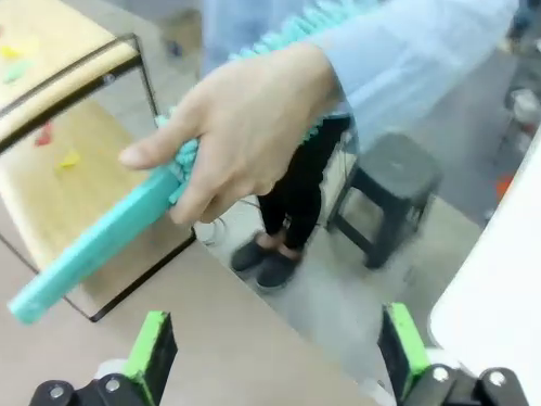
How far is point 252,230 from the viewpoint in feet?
5.163

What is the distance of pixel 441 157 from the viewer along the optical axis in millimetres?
1681

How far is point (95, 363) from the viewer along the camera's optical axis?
19.87 inches

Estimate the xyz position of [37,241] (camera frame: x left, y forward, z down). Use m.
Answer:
(0.296, 0.444, 0.050)

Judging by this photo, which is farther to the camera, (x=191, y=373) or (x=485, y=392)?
(x=191, y=373)

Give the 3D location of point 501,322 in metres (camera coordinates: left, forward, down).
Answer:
(-0.332, 0.483, 0.170)

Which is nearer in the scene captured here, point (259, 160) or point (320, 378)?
point (259, 160)

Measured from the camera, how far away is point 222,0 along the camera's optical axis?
595 mm

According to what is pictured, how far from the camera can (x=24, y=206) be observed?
479 mm

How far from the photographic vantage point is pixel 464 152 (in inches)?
66.02

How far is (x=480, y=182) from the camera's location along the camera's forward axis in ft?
5.201

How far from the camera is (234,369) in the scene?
1.601 ft

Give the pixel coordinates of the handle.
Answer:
[92, 248]

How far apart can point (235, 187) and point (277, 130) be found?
0.159ft

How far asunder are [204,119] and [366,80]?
0.119m

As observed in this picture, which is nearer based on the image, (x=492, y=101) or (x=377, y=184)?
(x=377, y=184)

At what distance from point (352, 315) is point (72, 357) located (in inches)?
43.24

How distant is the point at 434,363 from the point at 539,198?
2.098 ft
